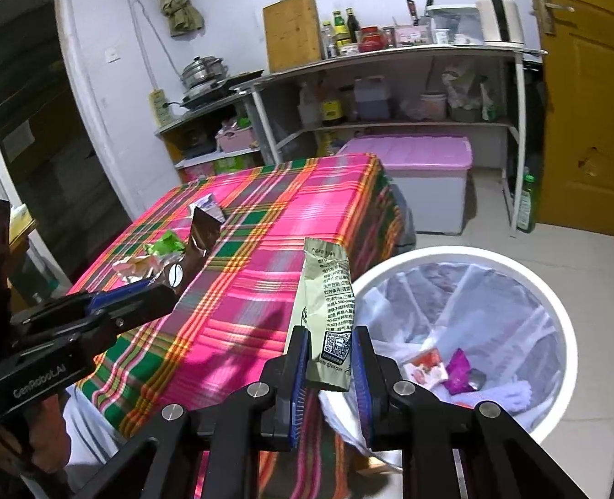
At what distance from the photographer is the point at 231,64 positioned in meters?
1.436

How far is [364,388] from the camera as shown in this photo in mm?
79

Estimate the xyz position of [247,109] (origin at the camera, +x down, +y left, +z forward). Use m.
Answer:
(-0.601, 0.262, 1.080)

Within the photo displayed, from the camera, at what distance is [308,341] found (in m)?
0.114

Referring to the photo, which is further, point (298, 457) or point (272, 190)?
point (272, 190)

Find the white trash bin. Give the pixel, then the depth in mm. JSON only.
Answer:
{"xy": [557, 315], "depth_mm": 182}

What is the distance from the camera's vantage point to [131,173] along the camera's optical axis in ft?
4.358

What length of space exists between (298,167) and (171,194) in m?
0.404

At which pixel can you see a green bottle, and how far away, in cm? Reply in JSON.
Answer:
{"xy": [528, 205], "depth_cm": 82.1}

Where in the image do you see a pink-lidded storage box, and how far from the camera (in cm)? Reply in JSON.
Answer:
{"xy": [411, 155], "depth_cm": 94.2}

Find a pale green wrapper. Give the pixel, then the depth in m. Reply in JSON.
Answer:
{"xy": [326, 310], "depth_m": 0.129}

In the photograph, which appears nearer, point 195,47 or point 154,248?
point 154,248

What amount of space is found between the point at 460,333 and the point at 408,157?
781 mm

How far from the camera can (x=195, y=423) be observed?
0.068 m

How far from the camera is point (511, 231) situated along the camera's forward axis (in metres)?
0.901

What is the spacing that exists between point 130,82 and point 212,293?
1576 millimetres

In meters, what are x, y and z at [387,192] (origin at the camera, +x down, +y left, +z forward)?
(-0.115, -0.160, 0.539)

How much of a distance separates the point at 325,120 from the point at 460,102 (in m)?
0.647

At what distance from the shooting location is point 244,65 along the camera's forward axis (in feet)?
4.627

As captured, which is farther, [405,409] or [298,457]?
[298,457]

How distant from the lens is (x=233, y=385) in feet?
0.676
